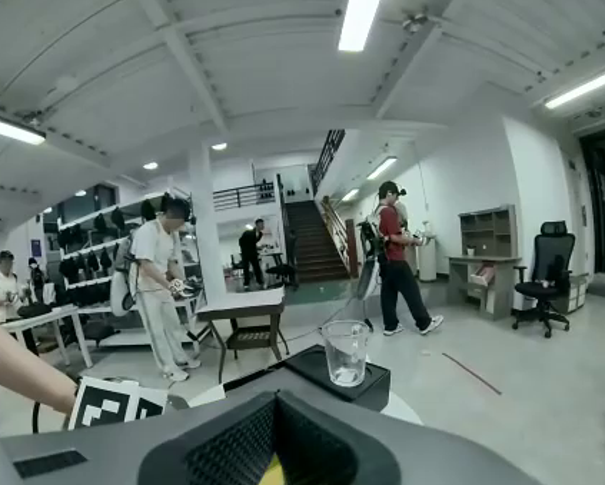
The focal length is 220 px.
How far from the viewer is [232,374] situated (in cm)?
151.7

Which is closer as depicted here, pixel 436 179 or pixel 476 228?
pixel 476 228

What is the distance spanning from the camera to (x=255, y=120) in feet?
8.691

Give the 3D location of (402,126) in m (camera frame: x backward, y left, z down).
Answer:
(-2.934, -1.436, -1.690)

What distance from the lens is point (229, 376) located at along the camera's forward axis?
4.818 ft

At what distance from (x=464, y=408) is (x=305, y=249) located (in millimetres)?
4328

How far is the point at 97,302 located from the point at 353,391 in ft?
10.495

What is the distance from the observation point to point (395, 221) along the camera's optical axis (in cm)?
206.5

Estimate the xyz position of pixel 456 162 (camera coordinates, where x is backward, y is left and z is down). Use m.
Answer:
(-2.845, -2.230, -1.227)

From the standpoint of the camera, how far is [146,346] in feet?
7.041

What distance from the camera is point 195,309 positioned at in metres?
2.176

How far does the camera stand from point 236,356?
1.809m

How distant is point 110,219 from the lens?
198.1cm

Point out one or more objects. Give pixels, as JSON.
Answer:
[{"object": "glass", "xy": [345, 349]}]

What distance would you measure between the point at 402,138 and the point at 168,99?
3.628 meters

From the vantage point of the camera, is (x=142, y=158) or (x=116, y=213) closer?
(x=116, y=213)

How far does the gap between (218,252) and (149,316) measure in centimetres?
125.2

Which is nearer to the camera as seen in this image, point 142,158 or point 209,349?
point 209,349
